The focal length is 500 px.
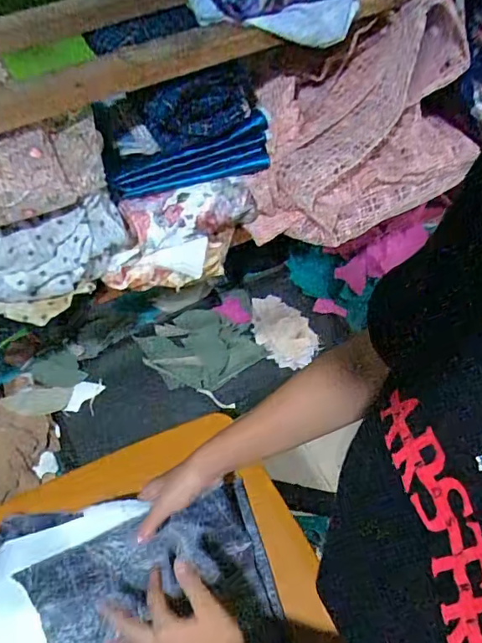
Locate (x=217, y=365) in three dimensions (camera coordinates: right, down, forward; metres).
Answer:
(-0.039, 0.076, 0.825)

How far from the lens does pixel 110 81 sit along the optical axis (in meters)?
0.50

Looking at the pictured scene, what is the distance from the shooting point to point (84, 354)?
0.87 metres

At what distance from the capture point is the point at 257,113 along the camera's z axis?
622mm

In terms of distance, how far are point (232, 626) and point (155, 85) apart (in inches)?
19.97

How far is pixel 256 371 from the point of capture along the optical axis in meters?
0.82

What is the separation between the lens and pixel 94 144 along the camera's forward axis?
1.698 ft

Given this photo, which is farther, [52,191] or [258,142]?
[258,142]

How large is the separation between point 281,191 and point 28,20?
0.32 metres

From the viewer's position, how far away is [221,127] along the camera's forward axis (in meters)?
0.60

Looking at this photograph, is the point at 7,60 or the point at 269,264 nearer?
the point at 7,60

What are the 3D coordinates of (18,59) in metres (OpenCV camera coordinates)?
(-0.233, -0.273, 0.576)

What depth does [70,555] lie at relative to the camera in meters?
0.57

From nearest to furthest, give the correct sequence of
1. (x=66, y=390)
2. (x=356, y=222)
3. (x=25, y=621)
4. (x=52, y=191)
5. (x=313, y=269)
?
(x=52, y=191)
(x=25, y=621)
(x=356, y=222)
(x=66, y=390)
(x=313, y=269)

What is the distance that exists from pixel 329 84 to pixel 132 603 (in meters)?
0.66

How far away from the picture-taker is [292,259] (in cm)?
94.0

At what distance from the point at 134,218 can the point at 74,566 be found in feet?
1.35

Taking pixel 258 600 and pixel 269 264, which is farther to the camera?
pixel 269 264

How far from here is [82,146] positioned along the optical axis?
51.9 centimetres

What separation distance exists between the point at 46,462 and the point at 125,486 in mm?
179

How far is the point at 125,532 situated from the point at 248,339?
388 millimetres

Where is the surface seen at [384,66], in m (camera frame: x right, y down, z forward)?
(0.169, -0.294, 0.612)

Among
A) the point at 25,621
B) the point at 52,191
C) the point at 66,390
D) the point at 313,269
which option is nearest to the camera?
the point at 52,191
